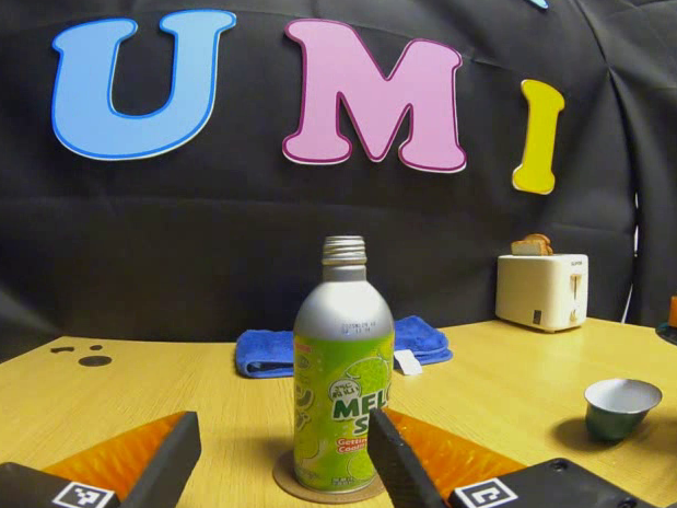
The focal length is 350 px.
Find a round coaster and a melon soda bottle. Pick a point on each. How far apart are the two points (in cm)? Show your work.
Round coaster: at (327, 489), depth ≈ 16.5 cm
Melon soda bottle: at (342, 380), depth ≈ 15.9 cm
Gap in the image plane ≈ 8.9 cm
Depth gap = 16.5 - 15.9 = 0.6 cm
Total distance = sqrt(gap in the image plane^2 + depth gap^2) = sqrt(8.9^2 + 0.6^2) = 8.9 cm
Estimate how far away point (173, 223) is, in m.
0.49
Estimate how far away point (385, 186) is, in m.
0.53
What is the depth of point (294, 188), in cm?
50.4
